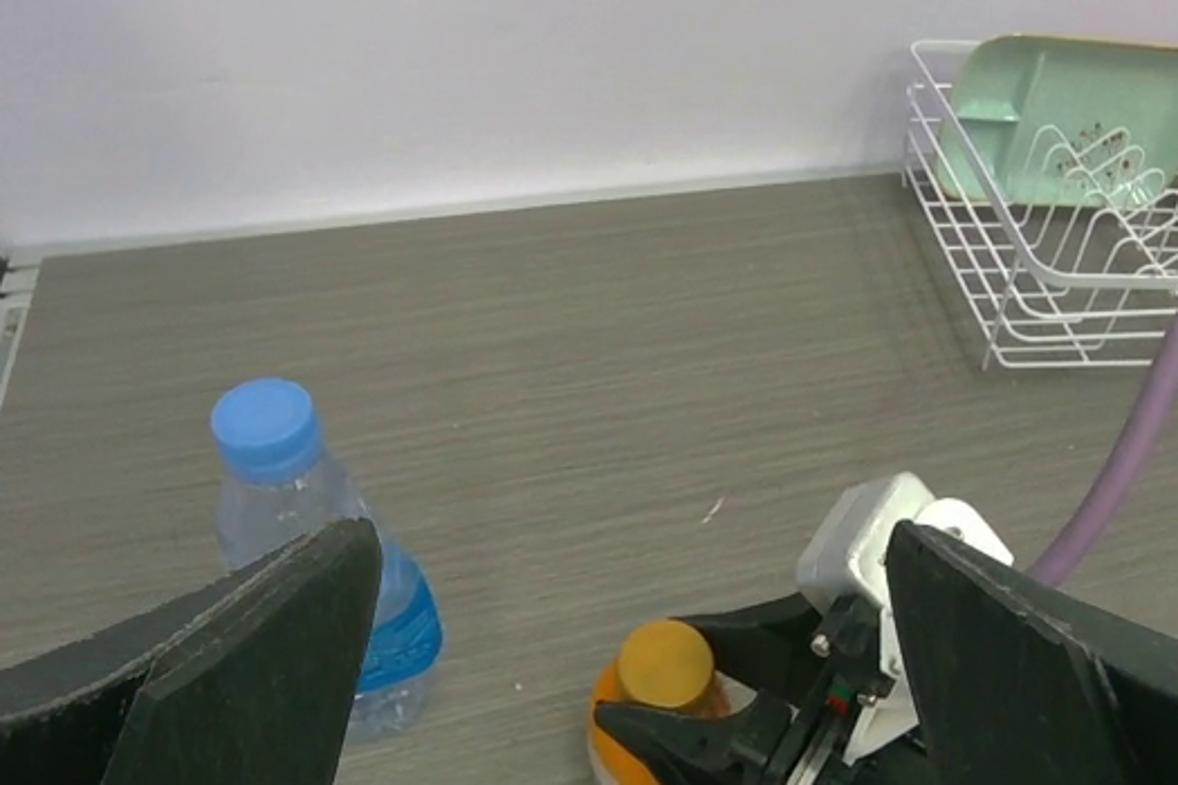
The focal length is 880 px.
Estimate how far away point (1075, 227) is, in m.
0.748
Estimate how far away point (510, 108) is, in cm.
70.3
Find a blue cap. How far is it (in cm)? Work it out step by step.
Location: (263, 420)
Opposite edges: (251, 382), (283, 480)
Apparent span = √((283 − 251)² + (480 − 382)²) = 103 px
Actual span ≈ 3.4 cm
Depth = focal length × actual span ÷ apparent span = 880 × 3.4 ÷ 103 = 29.0 cm
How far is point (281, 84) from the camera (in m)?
0.643
